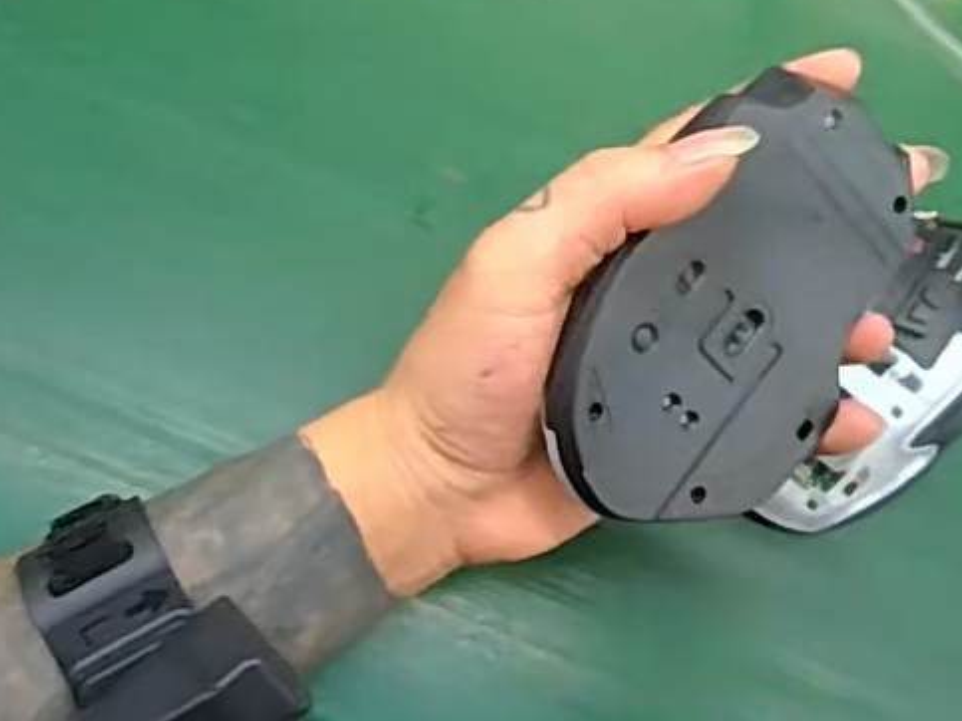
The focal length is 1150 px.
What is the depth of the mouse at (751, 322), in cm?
29.4
